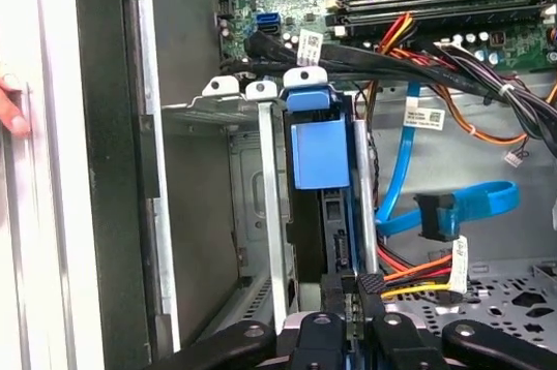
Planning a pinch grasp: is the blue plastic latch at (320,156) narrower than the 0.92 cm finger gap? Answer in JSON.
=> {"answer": false}
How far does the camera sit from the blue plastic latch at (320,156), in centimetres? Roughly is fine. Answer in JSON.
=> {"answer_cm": 16}
